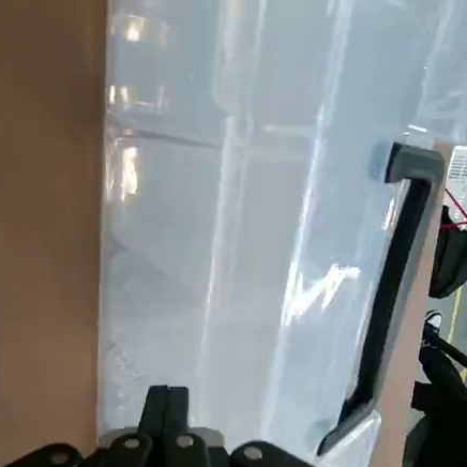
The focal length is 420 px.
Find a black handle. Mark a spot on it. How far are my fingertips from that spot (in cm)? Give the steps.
Where the fingertips would meet: pixel (171, 404), depth ≈ 15.6 cm
Black handle: pixel (418, 165), depth ≈ 22.6 cm
Forward = object depth − fingertip depth = 22.6 − 15.6 = 7.0 cm
Right of the fingertips ≈ 13.1 cm
Down from the fingertips ≈ -10.6 cm
Distance = √(forward² + right² + down²) = √(7.0² + 13.1² + (-10.6)²) = 18.2 cm
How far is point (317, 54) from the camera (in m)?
0.249
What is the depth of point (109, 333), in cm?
23.5
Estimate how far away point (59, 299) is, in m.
0.212
